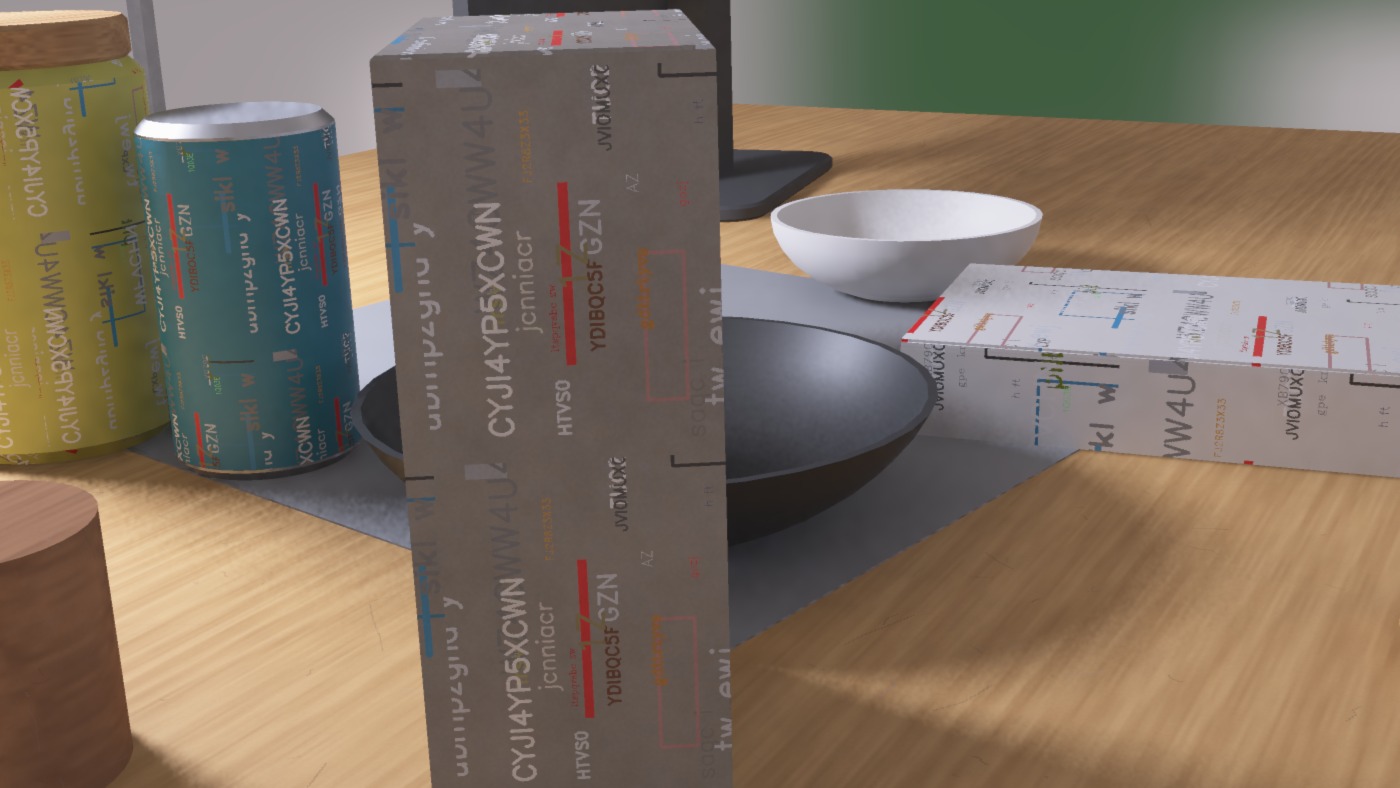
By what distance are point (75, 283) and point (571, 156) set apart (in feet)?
1.100

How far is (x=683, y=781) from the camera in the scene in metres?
0.324

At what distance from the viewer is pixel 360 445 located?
58.7 centimetres

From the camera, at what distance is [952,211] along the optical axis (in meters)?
0.836

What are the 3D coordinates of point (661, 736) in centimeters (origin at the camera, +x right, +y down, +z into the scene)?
(-0.8, 6.8, 32.1)

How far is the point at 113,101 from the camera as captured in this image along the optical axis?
1.833ft

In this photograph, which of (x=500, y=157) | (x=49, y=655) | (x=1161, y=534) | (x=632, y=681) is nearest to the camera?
(x=500, y=157)

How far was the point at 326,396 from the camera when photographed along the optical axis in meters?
0.555

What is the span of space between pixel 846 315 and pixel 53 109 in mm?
357

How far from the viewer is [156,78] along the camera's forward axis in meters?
3.706

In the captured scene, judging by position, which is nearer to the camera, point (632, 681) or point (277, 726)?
point (632, 681)

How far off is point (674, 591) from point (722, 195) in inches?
27.84

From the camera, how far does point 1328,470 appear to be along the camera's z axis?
21.05 inches

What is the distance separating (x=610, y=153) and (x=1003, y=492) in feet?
0.903

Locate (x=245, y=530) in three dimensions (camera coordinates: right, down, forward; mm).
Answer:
(-144, 43, 512)

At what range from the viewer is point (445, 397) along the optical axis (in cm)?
29.7

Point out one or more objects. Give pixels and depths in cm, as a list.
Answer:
- can (251, 286): 53.1 cm
- box (561, 393): 29.8 cm

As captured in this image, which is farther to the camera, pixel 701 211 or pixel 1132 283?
pixel 1132 283
